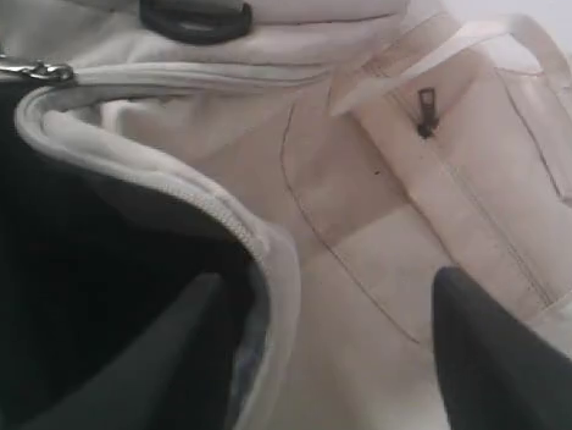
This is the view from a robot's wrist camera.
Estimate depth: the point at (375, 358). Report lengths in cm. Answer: ~37.1 centimeters
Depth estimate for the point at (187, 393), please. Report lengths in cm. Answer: ~9.3 centimeters
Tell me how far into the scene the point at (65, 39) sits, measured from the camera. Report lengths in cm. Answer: ~25.2 centimeters
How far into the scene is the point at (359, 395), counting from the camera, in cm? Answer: ~36.3 centimeters
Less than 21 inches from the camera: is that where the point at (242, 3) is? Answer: yes
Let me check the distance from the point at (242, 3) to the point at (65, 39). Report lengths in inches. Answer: ~3.0 inches
